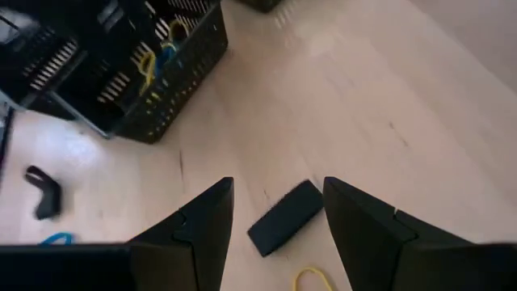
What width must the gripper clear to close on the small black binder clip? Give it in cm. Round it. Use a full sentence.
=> A grasp on the small black binder clip requires a jaw opening of about 2 centimetres.
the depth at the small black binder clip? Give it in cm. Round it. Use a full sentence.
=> Measured from the camera, the small black binder clip is 17 centimetres away.
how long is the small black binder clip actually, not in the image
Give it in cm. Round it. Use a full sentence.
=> The span of the small black binder clip along its longest direction is 5 centimetres.
